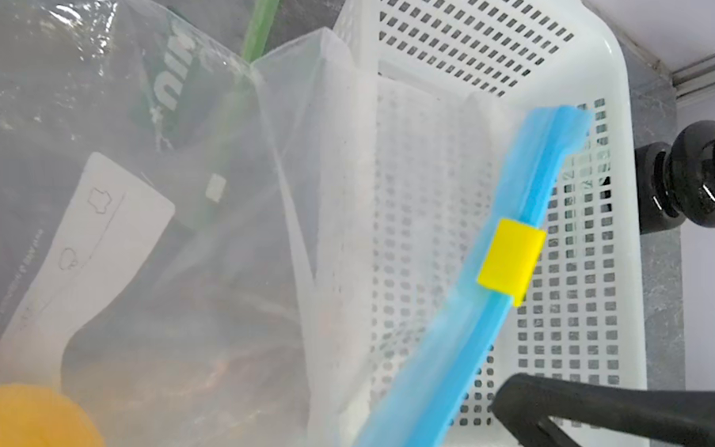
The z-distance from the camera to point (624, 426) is 5.4 inches.
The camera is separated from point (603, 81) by 17.4 inches.
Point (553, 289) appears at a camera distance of 17.4 inches.
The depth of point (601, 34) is 17.0 inches.
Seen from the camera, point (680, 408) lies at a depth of 5.2 inches.
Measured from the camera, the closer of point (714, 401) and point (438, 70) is point (714, 401).
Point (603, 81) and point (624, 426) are 14.3 inches apart.
